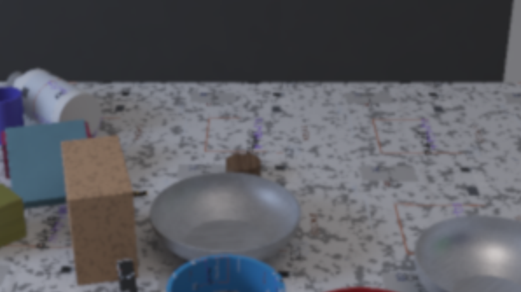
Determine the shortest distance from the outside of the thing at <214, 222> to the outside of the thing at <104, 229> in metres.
0.019 m
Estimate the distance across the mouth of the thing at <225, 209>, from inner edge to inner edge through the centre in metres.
0.144 m
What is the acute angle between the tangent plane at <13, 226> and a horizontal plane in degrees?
90°
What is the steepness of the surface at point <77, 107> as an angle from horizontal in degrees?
89°
